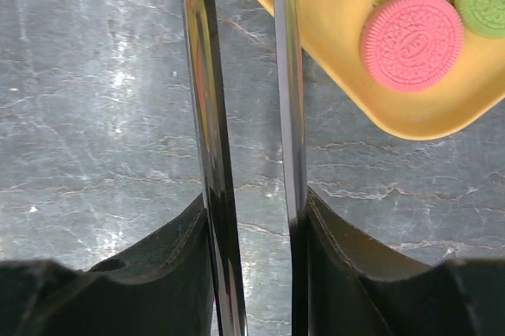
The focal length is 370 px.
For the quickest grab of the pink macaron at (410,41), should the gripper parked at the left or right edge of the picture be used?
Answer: Right
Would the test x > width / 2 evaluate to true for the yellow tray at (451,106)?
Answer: Yes
